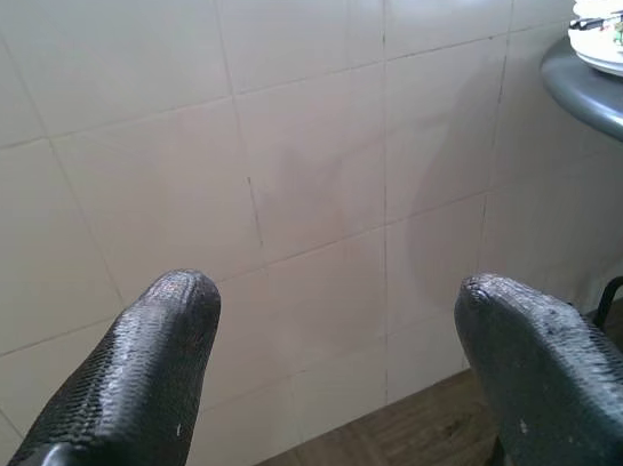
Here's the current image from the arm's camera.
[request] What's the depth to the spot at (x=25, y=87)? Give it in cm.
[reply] About 43.2 cm
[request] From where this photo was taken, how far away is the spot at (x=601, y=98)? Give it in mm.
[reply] About 430 mm
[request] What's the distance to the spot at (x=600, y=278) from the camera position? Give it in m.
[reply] About 1.075 m
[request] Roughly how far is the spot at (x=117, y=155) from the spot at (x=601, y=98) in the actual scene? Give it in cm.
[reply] About 48.3 cm
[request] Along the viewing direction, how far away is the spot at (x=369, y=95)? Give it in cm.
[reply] About 58.6 cm
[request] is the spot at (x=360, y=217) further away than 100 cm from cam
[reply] No
